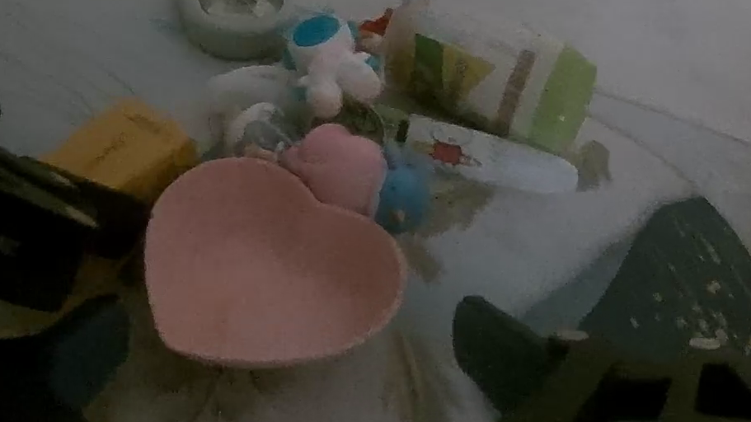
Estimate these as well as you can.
the pink heart dish camera distance = 154 millimetres
the pink heart dish real width = 65 millimetres
